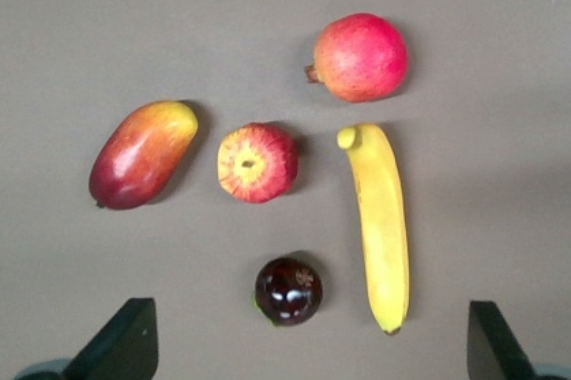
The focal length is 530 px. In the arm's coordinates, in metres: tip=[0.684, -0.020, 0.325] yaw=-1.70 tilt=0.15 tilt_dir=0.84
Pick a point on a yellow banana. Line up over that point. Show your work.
Yellow banana: pixel (378, 225)
Spot straight below the gripper: (376, 200)
Error right in the picture ≈ 0.001 m
Error up in the picture ≈ -0.021 m
Picture right, in the arm's axes = (cos(yaw), sin(yaw)) = (cos(-1.70), sin(-1.70)) = (-0.129, -0.992)
Picture up, in the arm's axes = (-sin(yaw), cos(yaw)) = (0.992, -0.129)
Move = error right × picture right + error up × picture up = 0.001 × (-0.129, -0.992) + (-0.021) × (0.992, -0.129) = (-0.021, 0.002) m
Goal = tip + move = (0.684, -0.020) + (-0.021, 0.002) = (0.663, -0.018) m
Length of the move = √((-0.021)² + 0.002²) = 0.021 m
Lined up already (within 0.02 m)? 0.021 ≥ 0.02, so no
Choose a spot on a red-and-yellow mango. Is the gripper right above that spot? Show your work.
Red-and-yellow mango: pixel (142, 153)
Spot straight below the gripper: (376, 200)
Error right in the picture ≈ -0.203 m
Error up in the picture ≈ 0.044 m
Picture right, in the arm's axes = (cos(yaw), sin(yaw)) = (cos(-1.70), sin(-1.70)) = (-0.129, -0.992)
Picture up, in the arm's axes = (-sin(yaw), cos(yaw)) = (0.992, -0.129)
Move = error right × picture right + error up × picture up = -0.203 × (-0.129, -0.992) + 0.044 × (0.992, -0.129) = (0.070, 0.196) m
Goal = tip + move = (0.684, -0.020) + (0.070, 0.196) = (0.754, 0.176) m
Length of the move = √(0.070² + 0.196²) = 0.208 m
Lined up (within 0.02 m)? 0.208 ≥ 0.02, so no
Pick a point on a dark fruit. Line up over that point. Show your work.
Dark fruit: pixel (288, 289)
Spot straight below the gripper: (376, 200)
Error right in the picture ≈ -0.078 m
Error up in the picture ≈ -0.076 m
Picture right, in the arm's axes = (cos(yaw), sin(yaw)) = (cos(-1.70), sin(-1.70)) = (-0.129, -0.992)
Picture up, in the arm's axes = (-sin(yaw), cos(yaw)) = (0.992, -0.129)
Move = error right × picture right + error up × picture up = -0.078 × (-0.129, -0.992) + (-0.076) × (0.992, -0.129) = (-0.065, 0.087) m
Goal = tip + move = (0.684, -0.020) + (-0.065, 0.087) = (0.619, 0.067) m
Length of the move = √((-0.065)² + 0.087²) = 0.109 m
Lined up already (within 0.02 m)? 0.109 ≥ 0.02, so no
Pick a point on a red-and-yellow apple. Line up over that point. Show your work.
Red-and-yellow apple: pixel (256, 162)
Spot straight below the gripper: (376, 200)
Error right in the picture ≈ -0.097 m
Error up in the picture ≈ 0.035 m
Picture right, in the arm's axes = (cos(yaw), sin(yaw)) = (cos(-1.70), sin(-1.70)) = (-0.129, -0.992)
Picture up, in the arm's axes = (-sin(yaw), cos(yaw)) = (0.992, -0.129)
Move = error right × picture right + error up × picture up = -0.097 × (-0.129, -0.992) + 0.035 × (0.992, -0.129) = (0.047, 0.092) m
Goal = tip + move = (0.684, -0.020) + (0.047, 0.092) = (0.731, 0.072) m
Length of the move = √(0.047² + 0.092²) = 0.103 m
Lined up already (within 0.02 m)? 0.103 ≥ 0.02, so no
